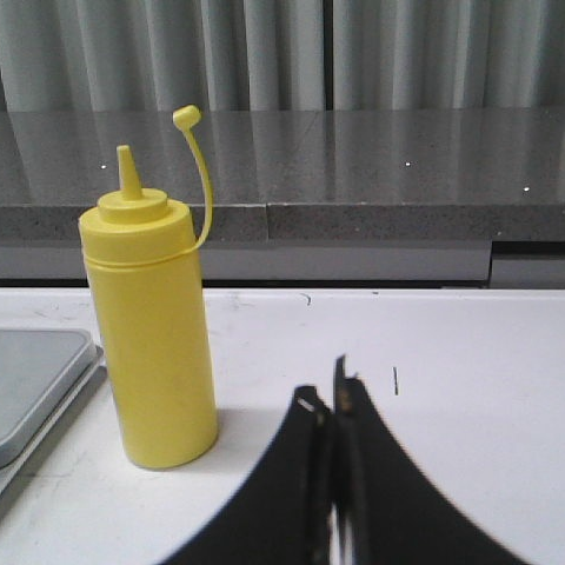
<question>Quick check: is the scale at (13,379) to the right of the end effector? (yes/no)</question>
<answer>No.</answer>
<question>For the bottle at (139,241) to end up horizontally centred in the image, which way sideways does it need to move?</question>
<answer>Right.</answer>
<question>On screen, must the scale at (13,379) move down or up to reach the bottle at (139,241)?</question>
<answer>Up.</answer>
